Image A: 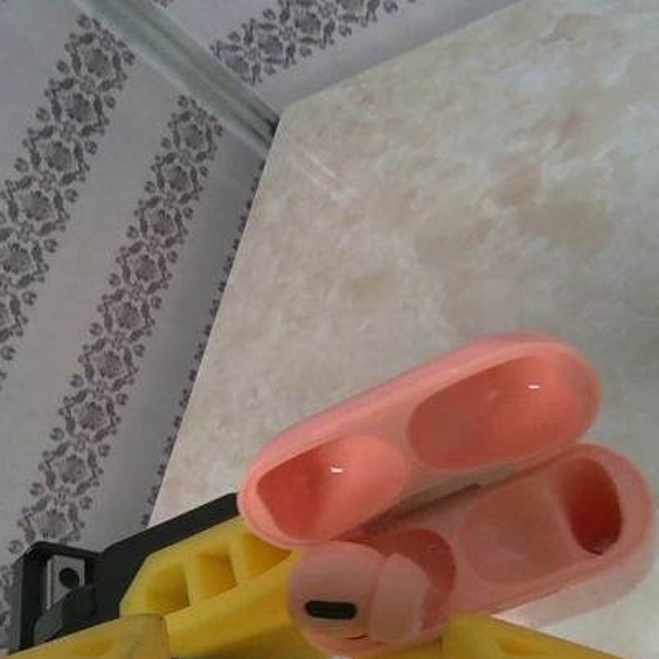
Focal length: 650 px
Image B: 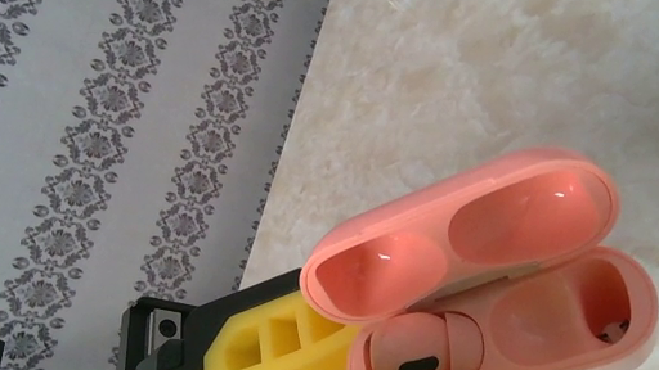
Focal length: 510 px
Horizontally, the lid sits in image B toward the right.
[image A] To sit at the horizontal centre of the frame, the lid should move left.
